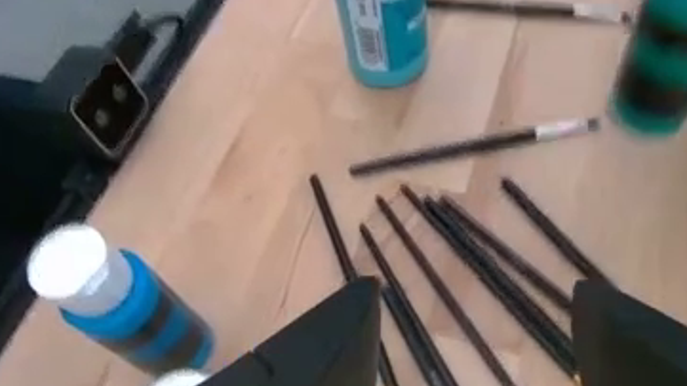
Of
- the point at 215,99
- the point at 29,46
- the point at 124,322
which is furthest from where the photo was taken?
the point at 29,46

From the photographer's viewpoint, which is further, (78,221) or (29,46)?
(29,46)

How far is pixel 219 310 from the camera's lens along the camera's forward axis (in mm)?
313

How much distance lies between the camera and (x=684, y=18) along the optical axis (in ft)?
0.649

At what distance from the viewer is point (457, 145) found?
33.7cm

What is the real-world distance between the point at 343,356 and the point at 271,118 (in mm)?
307

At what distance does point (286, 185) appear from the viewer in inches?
13.63

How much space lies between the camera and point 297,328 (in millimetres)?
82

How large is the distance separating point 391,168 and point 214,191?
98mm

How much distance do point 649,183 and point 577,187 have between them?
0.039 m

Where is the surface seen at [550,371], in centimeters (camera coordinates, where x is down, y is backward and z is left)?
(8.1, -26.8, -9.4)

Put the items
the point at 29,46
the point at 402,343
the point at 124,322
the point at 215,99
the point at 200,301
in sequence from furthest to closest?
the point at 29,46 > the point at 215,99 > the point at 200,301 > the point at 402,343 > the point at 124,322

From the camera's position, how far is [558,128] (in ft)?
1.091

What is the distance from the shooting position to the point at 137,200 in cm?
35.7

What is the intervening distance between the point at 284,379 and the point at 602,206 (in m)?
0.278

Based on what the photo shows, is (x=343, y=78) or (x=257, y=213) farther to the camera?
(x=343, y=78)

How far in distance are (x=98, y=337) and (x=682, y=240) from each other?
0.265m

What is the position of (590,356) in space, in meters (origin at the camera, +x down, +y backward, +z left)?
(0.026, -0.092, -0.039)

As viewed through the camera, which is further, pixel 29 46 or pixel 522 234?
pixel 29 46

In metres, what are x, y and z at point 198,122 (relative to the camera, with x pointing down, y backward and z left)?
(-0.042, -0.381, 0.083)

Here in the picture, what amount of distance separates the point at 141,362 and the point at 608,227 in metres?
0.226

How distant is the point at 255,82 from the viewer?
15.38 inches

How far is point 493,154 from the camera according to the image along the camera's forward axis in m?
0.334
